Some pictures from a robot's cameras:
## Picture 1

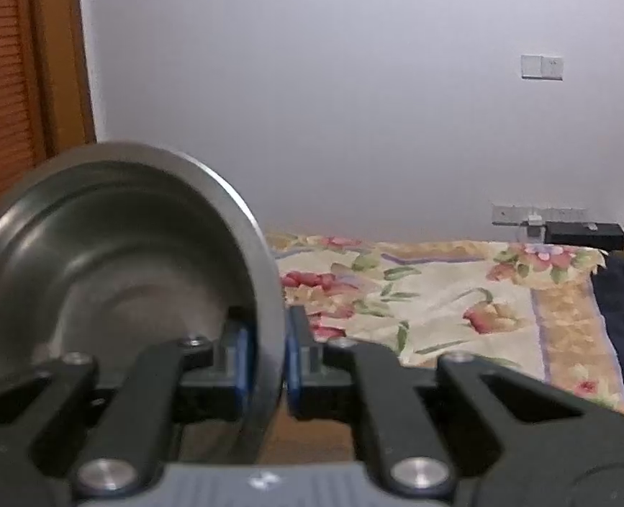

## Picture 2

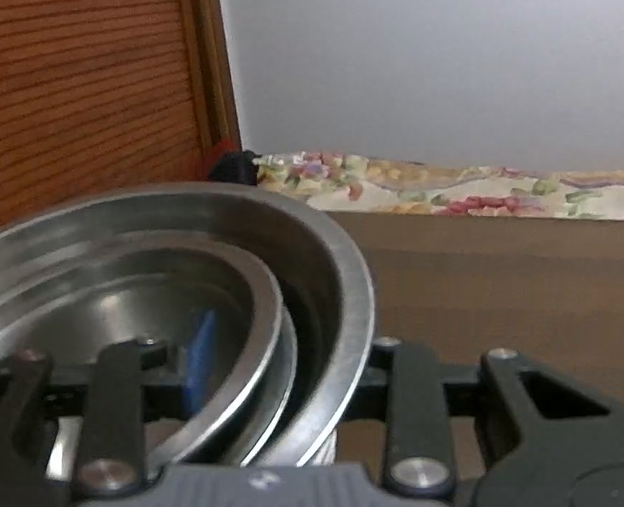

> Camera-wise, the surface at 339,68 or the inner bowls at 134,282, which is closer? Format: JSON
{"answer": "inner bowls at 134,282"}
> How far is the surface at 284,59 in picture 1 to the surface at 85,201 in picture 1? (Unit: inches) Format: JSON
{"answer_in": 79.6}
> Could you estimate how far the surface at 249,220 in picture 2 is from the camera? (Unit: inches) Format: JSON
{"answer_in": 6.7}
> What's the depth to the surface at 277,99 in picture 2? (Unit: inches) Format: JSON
{"answer_in": 92.1}
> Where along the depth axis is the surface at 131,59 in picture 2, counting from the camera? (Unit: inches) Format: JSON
{"answer_in": 42.4}
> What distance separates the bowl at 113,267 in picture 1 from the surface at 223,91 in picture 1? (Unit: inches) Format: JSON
{"answer_in": 82.9}
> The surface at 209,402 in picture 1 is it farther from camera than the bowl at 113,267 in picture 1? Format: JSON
{"answer": false}
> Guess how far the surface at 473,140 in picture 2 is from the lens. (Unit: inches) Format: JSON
{"answer_in": 81.3}
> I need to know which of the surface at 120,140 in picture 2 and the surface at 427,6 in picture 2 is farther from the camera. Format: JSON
{"answer": "surface at 427,6 in picture 2"}
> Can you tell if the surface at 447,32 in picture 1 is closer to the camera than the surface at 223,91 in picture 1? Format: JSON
{"answer": true}
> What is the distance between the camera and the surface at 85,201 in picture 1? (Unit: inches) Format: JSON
{"answer_in": 6.5}
